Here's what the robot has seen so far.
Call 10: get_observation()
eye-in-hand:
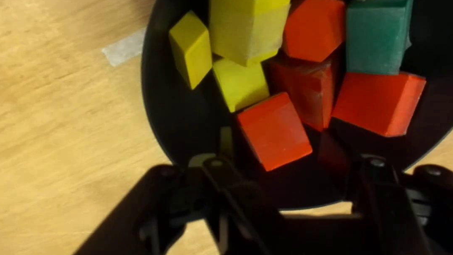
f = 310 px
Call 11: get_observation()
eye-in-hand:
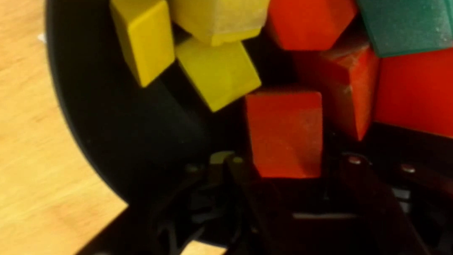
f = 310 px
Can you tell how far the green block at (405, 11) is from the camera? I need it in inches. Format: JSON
{"answer_in": 4.1}
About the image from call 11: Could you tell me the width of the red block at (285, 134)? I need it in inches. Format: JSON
{"answer_in": 1.3}
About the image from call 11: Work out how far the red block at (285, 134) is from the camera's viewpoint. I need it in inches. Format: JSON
{"answer_in": 5.4}
